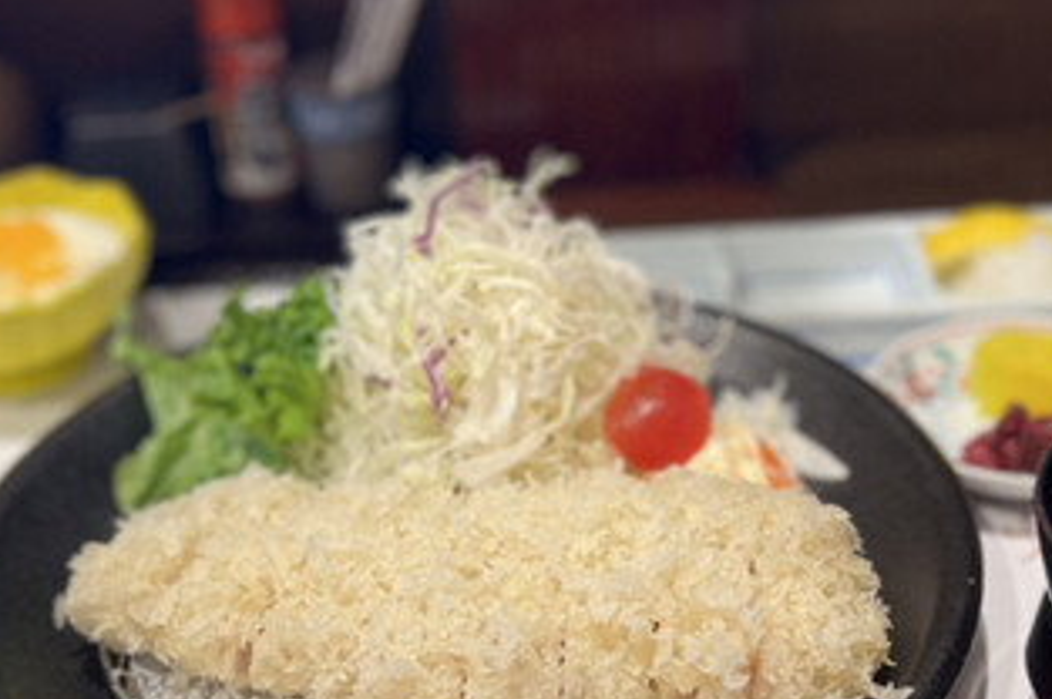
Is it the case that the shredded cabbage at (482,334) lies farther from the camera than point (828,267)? No.
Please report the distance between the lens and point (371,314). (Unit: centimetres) 58.4 centimetres.
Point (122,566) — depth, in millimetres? 504 millimetres.
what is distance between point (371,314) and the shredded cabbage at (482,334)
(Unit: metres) 0.038 metres.
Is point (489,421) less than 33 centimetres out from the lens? No.
